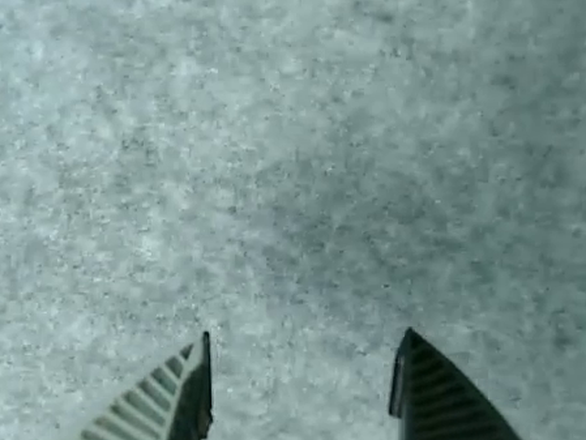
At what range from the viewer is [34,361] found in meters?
0.147

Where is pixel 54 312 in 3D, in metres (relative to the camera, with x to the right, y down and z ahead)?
(-0.060, 0.023, 0.145)

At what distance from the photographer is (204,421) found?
0.111 meters

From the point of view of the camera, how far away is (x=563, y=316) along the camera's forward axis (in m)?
0.144

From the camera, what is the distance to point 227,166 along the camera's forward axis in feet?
0.453

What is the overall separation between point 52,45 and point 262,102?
5.0 centimetres

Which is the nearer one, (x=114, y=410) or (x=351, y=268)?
(x=114, y=410)

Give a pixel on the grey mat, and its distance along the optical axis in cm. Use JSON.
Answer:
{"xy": [255, 97], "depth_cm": 13.6}

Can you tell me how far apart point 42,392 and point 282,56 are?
4.04 inches

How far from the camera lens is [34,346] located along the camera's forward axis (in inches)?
5.77

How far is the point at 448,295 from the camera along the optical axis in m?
0.141

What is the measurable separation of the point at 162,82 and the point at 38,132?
3.2 cm

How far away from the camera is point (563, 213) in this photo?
13.9 centimetres

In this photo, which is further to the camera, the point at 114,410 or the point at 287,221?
the point at 287,221

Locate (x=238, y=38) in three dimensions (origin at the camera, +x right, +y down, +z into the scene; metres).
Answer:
(-0.012, -0.041, 0.135)

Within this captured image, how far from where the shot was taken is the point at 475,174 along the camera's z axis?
0.137m

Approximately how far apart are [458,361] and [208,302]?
0.063 m
